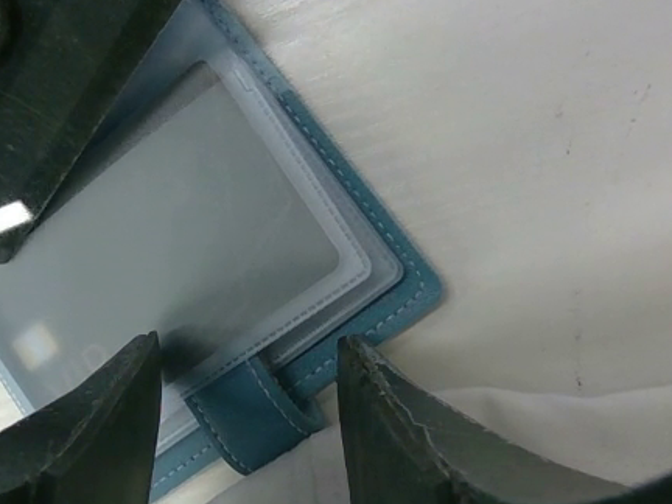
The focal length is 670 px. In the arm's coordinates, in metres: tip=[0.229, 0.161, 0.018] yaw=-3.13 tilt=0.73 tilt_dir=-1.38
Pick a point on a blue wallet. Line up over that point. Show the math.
Blue wallet: pixel (255, 409)
Where the gripper would land: (247, 347)
Error right in the picture ≈ 0.002 m
Error up in the picture ≈ -0.014 m
Picture right, in the arm's axes = (cos(yaw), sin(yaw)) = (cos(-3.13), sin(-3.13)) = (-1.000, -0.012)
Picture up, in the arm's axes = (-sin(yaw), cos(yaw)) = (0.012, -1.000)
Move = error right × picture right + error up × picture up = 0.002 × (-1.000, -0.012) + (-0.014) × (0.012, -1.000) = (-0.002, 0.014) m
Goal = tip + move = (0.229, 0.161) + (-0.002, 0.014) = (0.227, 0.175) m
Length of the move = √((-0.002)² + 0.014²) = 0.014 m
Lined up already (within 0.02 m)? 0.014 < 0.02, so yes
